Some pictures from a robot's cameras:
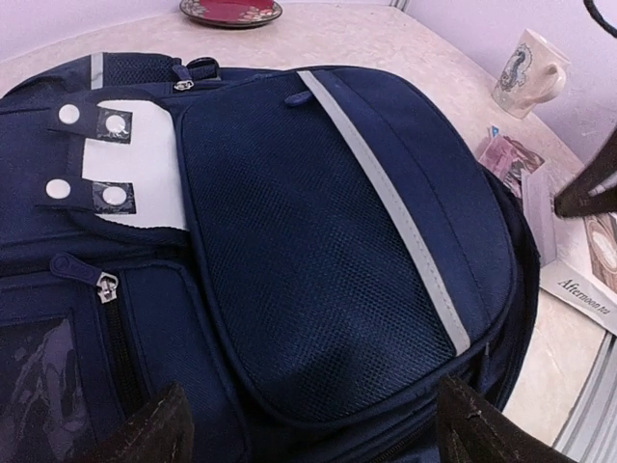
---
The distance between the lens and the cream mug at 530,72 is 42 cm.
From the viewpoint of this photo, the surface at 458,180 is 18 cm away.
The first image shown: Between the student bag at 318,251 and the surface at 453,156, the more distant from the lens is the surface at 453,156.
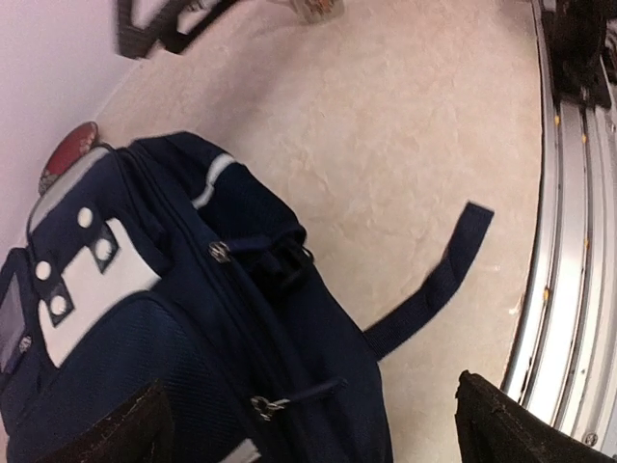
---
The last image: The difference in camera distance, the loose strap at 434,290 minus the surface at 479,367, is 3 cm.
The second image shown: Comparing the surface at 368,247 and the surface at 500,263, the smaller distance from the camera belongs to the surface at 500,263.
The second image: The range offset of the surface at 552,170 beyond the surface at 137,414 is 17 cm.
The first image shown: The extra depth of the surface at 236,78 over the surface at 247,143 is 7 cm.
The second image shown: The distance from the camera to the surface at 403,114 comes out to 31 cm.
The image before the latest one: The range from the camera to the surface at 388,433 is 14 cm.
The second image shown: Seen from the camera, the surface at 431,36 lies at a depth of 36 cm.
